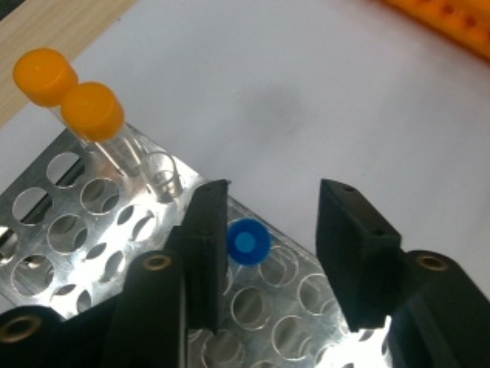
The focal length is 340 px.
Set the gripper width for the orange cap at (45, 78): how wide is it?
2.2 cm
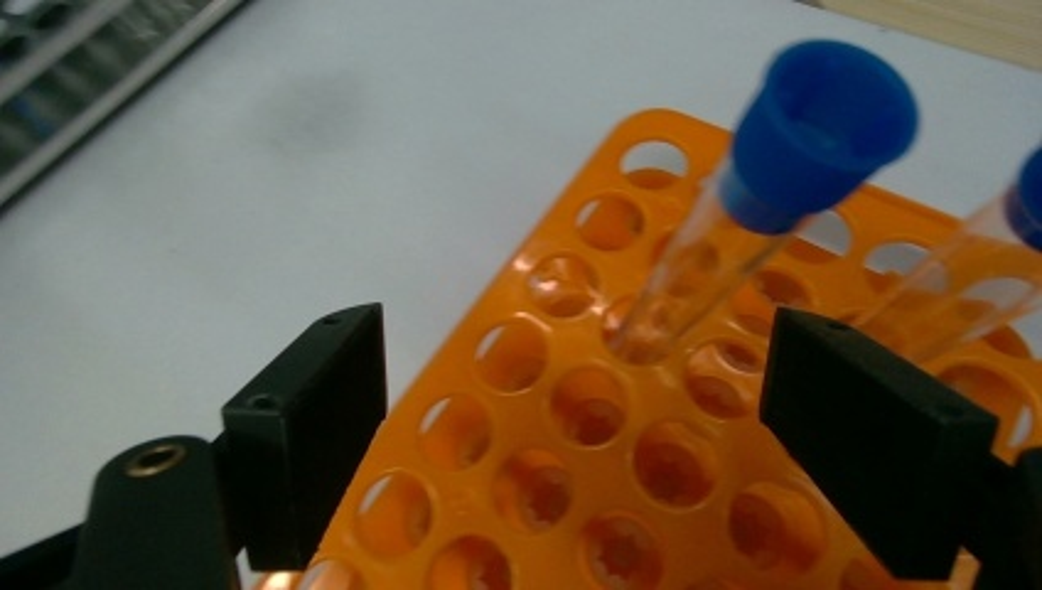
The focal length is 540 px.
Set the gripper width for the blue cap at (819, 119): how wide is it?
1.5 cm
